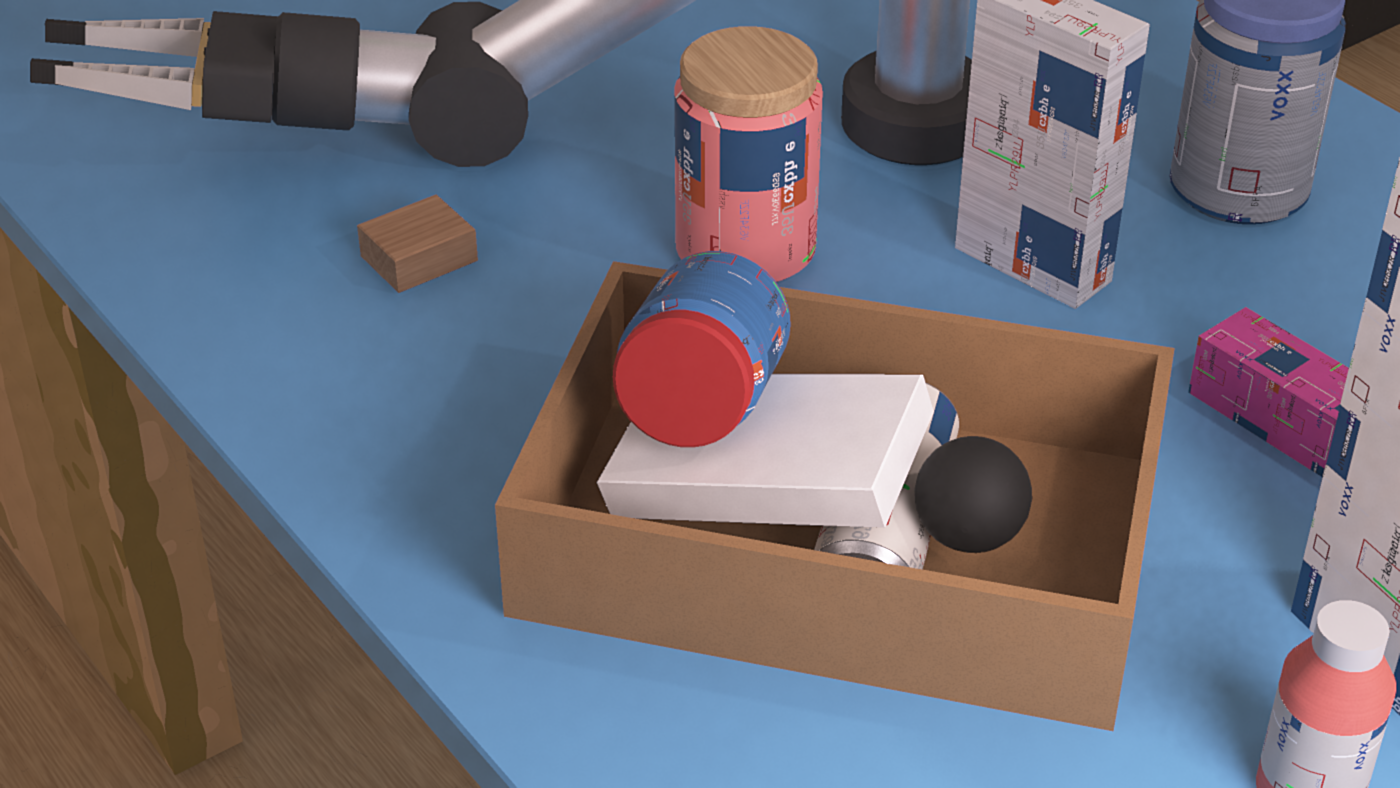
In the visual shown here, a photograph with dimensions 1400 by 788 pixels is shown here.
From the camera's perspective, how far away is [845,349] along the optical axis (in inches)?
46.91

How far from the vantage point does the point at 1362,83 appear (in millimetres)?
3151

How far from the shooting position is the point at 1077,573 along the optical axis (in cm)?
112.2

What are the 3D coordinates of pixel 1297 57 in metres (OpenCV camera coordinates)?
(0.342, -0.192, 1.277)

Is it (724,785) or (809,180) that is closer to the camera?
(724,785)

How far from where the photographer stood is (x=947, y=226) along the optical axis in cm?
135.7

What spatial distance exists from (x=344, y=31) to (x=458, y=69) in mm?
77

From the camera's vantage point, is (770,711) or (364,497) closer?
(770,711)

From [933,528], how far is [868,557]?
35mm

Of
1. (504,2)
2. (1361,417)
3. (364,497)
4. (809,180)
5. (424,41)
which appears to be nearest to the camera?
(1361,417)

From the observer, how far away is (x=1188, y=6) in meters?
1.559

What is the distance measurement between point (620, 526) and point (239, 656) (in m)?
1.348

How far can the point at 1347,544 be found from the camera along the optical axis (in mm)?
1047

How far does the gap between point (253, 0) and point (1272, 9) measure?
27.75 inches

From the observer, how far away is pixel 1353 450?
102.1cm

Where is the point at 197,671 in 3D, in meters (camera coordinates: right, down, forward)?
(-0.477, 0.263, 2.117)

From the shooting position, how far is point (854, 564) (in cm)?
102.4
